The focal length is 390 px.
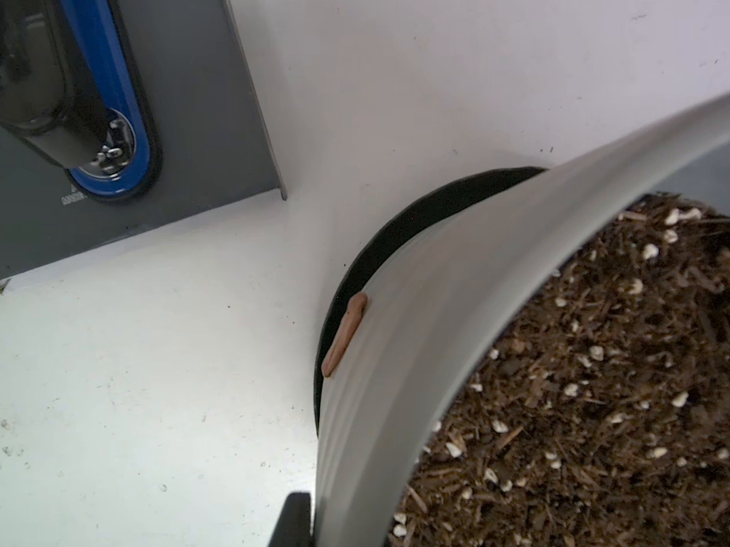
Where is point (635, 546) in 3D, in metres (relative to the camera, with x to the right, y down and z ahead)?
(0.115, 0.110, 0.176)

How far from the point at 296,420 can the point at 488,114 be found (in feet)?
0.65

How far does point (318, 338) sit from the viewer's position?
22.4 centimetres

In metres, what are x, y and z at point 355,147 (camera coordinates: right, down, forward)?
(-0.007, -0.066, 0.224)

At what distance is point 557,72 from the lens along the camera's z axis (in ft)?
0.78

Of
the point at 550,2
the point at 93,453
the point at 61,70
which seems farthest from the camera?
the point at 550,2

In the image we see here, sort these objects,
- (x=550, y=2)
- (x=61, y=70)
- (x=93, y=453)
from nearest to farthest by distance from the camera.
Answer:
(x=61, y=70) < (x=93, y=453) < (x=550, y=2)

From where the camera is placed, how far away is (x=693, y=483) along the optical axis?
0.15 metres

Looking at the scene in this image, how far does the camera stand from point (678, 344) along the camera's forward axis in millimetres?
167

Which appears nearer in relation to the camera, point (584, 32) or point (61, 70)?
point (61, 70)

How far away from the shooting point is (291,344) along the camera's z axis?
0.729 feet

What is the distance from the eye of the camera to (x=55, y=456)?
20.8 centimetres

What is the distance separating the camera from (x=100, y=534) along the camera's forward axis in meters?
0.21

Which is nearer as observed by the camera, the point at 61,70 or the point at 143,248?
the point at 61,70

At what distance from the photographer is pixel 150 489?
0.21 meters

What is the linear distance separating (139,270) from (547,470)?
22.4cm

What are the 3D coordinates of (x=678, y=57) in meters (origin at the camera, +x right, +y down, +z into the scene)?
(0.177, -0.115, 0.245)

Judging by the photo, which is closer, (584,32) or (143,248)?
(143,248)

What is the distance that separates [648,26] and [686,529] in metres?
0.24

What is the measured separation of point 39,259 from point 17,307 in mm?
65

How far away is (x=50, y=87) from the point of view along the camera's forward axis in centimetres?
11.7

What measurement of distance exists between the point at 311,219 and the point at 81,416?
6.67 inches

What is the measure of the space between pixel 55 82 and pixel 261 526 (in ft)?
0.74
